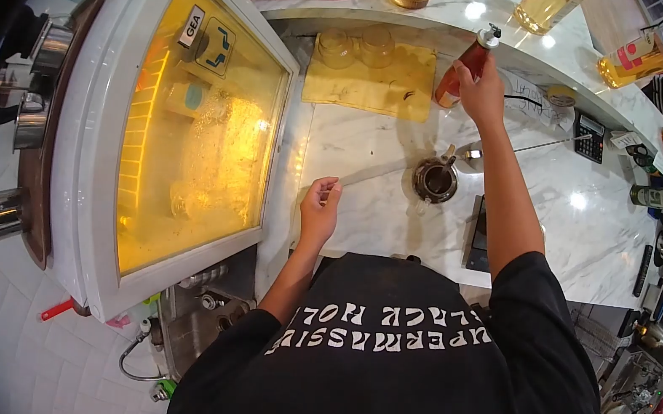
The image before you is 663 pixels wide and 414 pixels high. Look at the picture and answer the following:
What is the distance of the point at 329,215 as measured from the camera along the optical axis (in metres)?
0.481

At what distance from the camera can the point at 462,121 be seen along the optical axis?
1.801ft

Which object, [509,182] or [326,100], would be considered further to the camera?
[326,100]

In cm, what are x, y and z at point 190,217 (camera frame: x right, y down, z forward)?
(-30.8, 1.7, 50.6)

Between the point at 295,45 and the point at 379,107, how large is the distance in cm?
29.4

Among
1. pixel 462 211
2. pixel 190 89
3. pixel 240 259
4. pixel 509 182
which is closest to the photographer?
pixel 509 182

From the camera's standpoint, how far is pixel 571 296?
48.5 centimetres

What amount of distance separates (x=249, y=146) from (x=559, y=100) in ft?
2.602

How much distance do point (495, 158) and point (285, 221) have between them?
0.482 metres

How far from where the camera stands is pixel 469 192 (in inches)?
21.72

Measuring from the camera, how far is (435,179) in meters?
0.548

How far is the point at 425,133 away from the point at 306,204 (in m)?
0.319

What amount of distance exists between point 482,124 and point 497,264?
0.698 feet

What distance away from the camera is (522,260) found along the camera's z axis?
275 millimetres

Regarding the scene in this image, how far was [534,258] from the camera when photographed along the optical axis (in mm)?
262

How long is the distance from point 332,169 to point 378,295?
0.356 meters

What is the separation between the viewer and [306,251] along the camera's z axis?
46.0 cm

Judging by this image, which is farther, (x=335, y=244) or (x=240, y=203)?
(x=335, y=244)

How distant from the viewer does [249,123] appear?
0.445 metres

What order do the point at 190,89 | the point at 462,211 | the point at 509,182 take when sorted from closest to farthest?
the point at 509,182, the point at 190,89, the point at 462,211

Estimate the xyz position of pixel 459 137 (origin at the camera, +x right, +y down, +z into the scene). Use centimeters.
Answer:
(30.1, -17.4, 55.1)

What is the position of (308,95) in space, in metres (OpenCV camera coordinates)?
(-0.060, -0.276, 0.597)

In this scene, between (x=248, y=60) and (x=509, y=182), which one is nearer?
(x=509, y=182)
